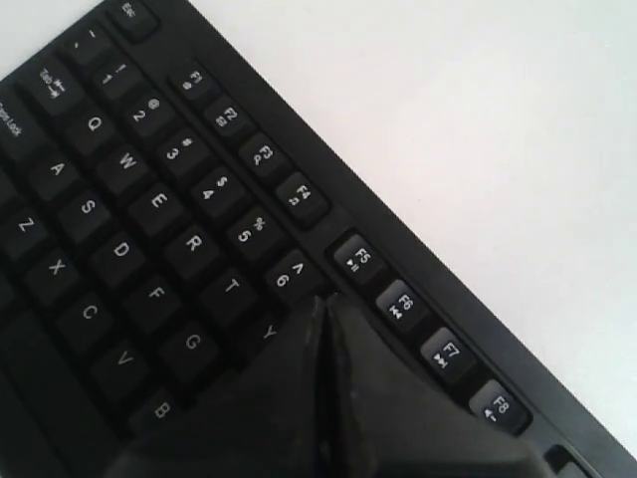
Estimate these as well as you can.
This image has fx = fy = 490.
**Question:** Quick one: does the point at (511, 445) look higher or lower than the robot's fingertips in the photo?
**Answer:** lower

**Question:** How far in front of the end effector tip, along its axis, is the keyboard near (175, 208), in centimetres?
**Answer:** 5.3 centimetres

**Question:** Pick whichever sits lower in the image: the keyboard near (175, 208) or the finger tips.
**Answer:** the finger tips

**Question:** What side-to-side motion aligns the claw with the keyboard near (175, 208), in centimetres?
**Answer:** left 4.8 centimetres

